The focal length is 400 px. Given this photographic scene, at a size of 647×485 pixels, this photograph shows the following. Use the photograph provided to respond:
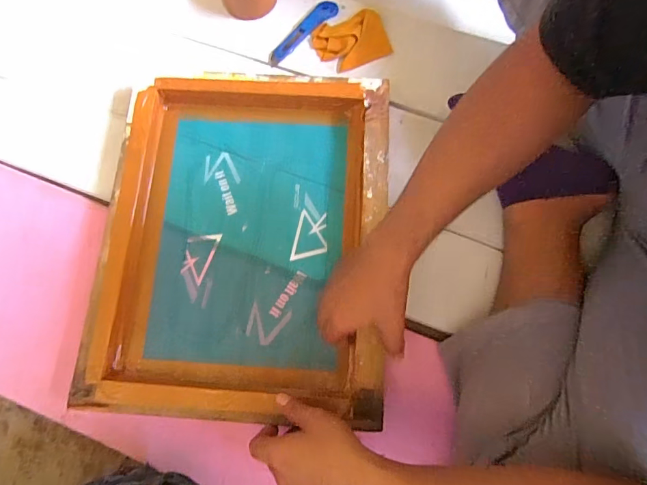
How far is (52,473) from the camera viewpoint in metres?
0.485

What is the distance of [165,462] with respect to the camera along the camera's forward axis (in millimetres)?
466

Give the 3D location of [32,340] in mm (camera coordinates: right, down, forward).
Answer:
(-389, 131, 513)

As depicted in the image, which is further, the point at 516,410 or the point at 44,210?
the point at 44,210

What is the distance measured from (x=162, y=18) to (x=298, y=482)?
2.191 ft

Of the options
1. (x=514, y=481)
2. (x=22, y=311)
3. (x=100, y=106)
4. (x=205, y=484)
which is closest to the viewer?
(x=514, y=481)

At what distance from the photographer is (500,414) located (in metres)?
0.478

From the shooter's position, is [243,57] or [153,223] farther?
[243,57]

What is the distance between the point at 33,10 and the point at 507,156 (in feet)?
2.462

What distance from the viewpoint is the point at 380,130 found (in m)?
0.559

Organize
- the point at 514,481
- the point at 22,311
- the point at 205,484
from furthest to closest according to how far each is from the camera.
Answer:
1. the point at 22,311
2. the point at 205,484
3. the point at 514,481

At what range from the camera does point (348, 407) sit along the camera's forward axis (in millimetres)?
477

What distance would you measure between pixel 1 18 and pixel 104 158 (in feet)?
1.043

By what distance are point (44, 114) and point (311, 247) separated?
1.466ft

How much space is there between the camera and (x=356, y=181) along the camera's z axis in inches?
21.97

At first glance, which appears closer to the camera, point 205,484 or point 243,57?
point 205,484

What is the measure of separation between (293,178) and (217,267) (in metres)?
0.164

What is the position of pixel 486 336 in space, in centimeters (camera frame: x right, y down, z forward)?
(20.2, 11.7, 51.4)

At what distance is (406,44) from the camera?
2.065ft

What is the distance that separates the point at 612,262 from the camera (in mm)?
487

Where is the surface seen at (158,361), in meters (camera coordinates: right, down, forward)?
(-0.210, 0.150, 0.497)

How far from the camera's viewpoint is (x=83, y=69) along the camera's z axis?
59.9 cm

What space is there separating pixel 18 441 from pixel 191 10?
0.667 metres
